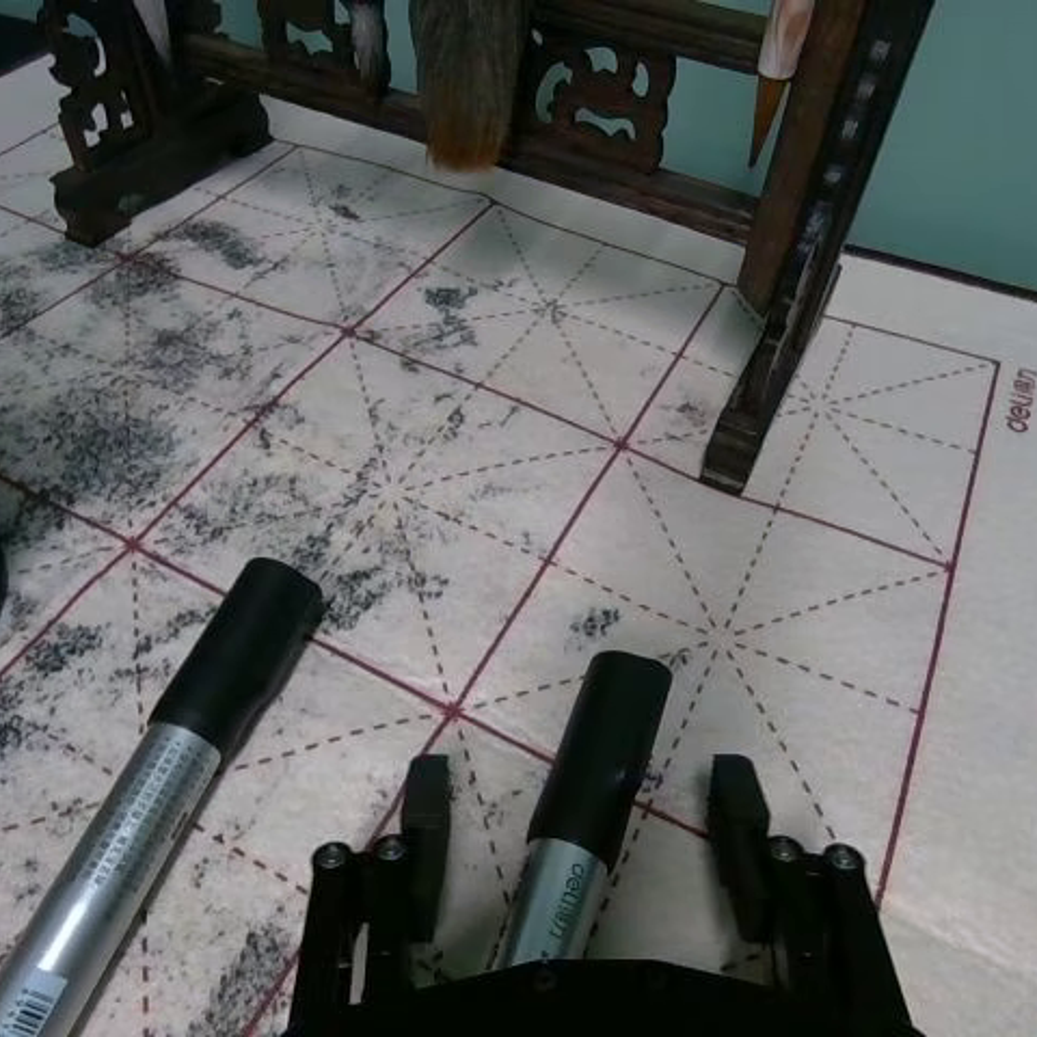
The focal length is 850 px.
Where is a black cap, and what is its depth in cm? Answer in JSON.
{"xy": [616, 718], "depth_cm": 18.0}
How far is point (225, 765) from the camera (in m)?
0.188
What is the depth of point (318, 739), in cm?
19.3
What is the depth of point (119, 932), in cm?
15.9
